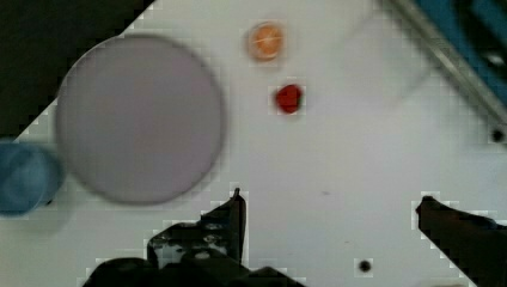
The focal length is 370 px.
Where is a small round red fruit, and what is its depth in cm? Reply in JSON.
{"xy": [289, 99], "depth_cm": 54.3}
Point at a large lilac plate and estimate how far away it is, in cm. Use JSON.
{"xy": [141, 118], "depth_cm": 54.5}
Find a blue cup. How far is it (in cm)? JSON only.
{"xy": [24, 177], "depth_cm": 52.1}
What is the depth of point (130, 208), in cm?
55.6
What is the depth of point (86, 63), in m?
0.527
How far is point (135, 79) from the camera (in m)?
0.538
